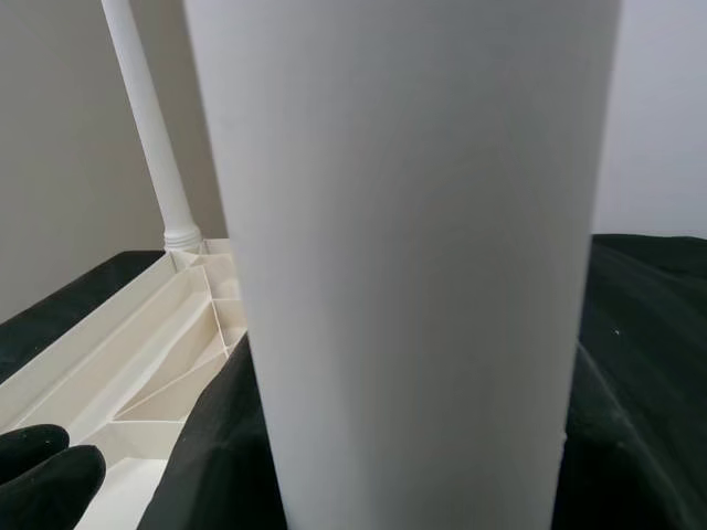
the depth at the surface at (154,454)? approx. 309 millimetres
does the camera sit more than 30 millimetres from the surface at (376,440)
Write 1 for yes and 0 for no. 1
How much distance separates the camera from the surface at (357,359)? approx. 56 millimetres
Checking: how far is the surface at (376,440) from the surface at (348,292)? approx. 22 millimetres
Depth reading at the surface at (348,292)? approx. 53 millimetres
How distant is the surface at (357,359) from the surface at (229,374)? approx. 28 millimetres
